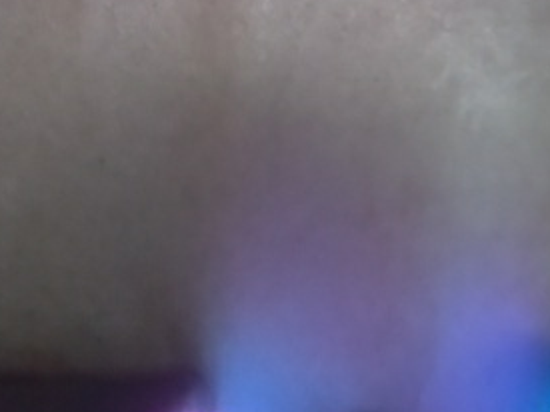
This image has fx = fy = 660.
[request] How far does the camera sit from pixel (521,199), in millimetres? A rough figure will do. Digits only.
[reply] 62
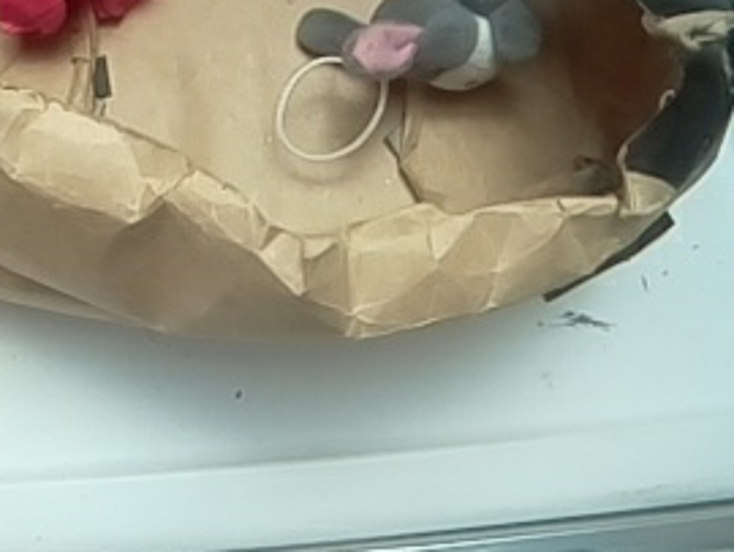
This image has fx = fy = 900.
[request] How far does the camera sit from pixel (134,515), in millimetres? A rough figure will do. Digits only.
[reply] 277
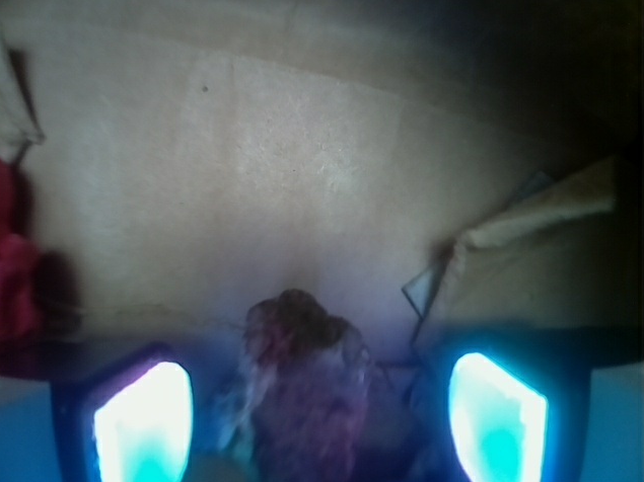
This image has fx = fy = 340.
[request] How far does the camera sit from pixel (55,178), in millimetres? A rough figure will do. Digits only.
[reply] 70
